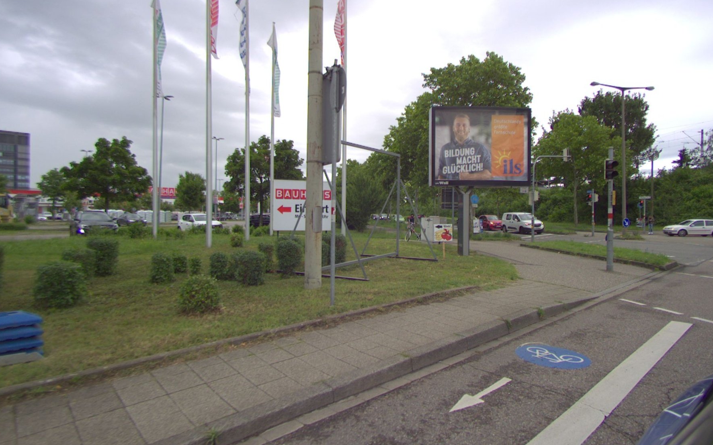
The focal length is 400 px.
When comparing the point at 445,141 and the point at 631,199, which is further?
the point at 631,199

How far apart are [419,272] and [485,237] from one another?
1786 cm

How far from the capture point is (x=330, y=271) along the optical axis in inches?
373

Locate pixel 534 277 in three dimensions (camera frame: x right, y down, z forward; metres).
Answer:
(4.23, 1.26, 9.51)

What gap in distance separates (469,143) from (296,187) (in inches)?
275

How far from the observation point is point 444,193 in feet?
113

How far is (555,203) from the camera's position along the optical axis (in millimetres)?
69726

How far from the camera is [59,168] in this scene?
108ft

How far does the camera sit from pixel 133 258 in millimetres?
10587

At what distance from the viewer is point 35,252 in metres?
11.3

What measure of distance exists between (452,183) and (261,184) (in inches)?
712

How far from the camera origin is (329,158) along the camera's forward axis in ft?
23.4

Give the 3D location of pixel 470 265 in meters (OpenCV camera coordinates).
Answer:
(3.06, 1.10, 10.69)

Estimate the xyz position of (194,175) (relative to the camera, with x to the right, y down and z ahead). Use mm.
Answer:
(-23457, -6527, 57622)

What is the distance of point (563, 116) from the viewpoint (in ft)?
146

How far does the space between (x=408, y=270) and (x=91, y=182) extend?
35.6m

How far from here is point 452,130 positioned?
570 inches

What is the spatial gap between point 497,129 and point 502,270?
6699mm

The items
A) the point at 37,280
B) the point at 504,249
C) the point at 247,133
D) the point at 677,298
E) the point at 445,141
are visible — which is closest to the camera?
the point at 37,280

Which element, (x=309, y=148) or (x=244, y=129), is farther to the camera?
(x=244, y=129)

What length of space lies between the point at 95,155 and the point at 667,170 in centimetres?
6758

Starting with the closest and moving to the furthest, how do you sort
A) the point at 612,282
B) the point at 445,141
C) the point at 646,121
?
the point at 612,282
the point at 445,141
the point at 646,121

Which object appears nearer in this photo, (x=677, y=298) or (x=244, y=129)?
(x=677, y=298)
